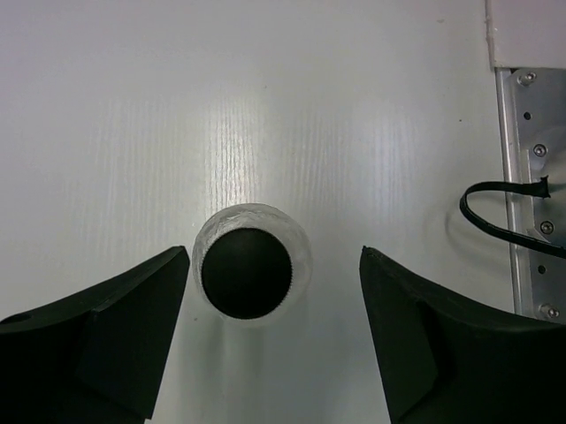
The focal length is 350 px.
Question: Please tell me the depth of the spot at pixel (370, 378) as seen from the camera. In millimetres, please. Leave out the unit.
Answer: 242

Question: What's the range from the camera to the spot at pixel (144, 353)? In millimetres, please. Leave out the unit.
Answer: 107

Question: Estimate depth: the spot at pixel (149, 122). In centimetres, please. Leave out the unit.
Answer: 25.3

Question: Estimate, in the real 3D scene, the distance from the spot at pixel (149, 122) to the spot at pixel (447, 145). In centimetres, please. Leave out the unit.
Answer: 22.8

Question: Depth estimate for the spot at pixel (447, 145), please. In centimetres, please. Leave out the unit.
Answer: 27.1

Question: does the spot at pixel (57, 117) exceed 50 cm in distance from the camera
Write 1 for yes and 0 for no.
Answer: 0

